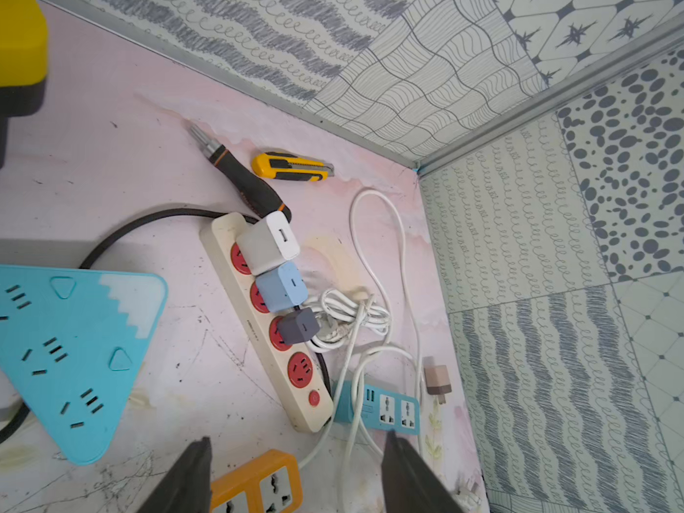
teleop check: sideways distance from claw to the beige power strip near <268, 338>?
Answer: 32 mm to the left
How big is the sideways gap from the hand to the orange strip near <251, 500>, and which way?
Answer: 43 mm to the left
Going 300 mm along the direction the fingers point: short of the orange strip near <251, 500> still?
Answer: no
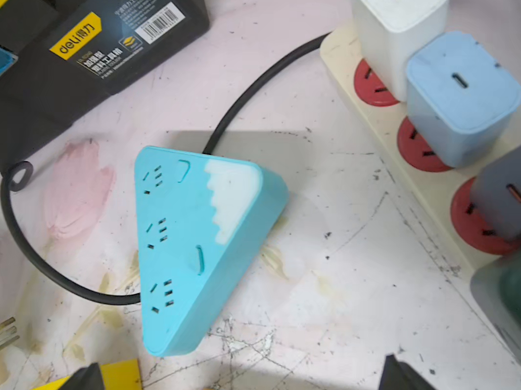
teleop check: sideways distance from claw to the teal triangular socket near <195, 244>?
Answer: 29 mm to the left
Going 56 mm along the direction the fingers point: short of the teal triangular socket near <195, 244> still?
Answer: yes
